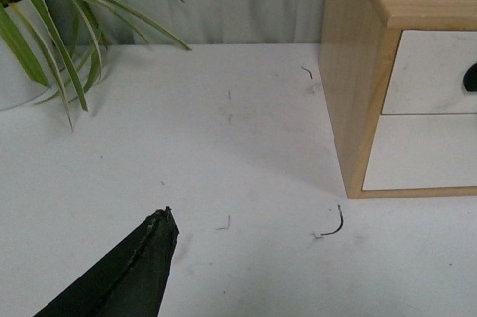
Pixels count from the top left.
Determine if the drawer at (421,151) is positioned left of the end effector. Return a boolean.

false

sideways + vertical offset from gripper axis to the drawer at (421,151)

right 11.6 cm, down 13.7 cm

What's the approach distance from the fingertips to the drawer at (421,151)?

22.3 cm

